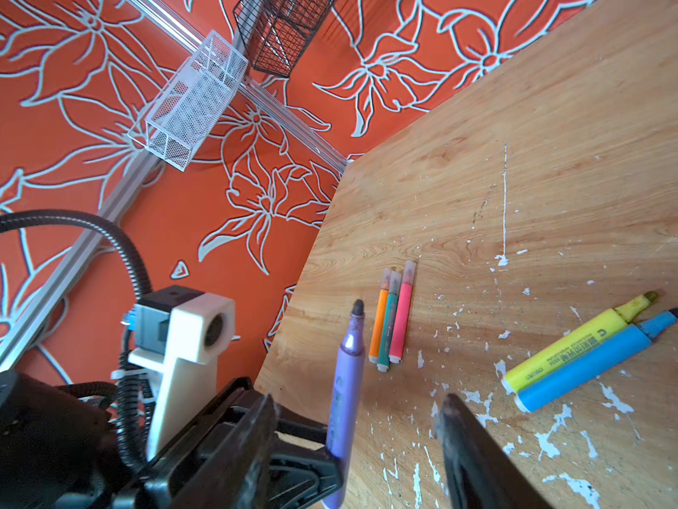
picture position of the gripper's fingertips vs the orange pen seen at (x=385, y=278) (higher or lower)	lower
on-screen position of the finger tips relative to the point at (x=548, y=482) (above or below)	above
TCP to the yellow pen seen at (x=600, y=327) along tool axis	9.8 centimetres
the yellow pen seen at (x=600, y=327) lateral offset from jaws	right by 18.0 centimetres
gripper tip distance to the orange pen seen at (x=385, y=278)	35.2 centimetres
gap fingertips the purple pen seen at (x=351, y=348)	5.6 centimetres
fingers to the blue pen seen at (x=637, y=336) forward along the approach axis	8.1 centimetres
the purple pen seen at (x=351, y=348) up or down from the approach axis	down
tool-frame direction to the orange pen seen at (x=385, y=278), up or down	down
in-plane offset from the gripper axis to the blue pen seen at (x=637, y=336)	right by 18.9 centimetres; down by 4.9 centimetres
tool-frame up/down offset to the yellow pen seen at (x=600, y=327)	down by 5.6 centimetres
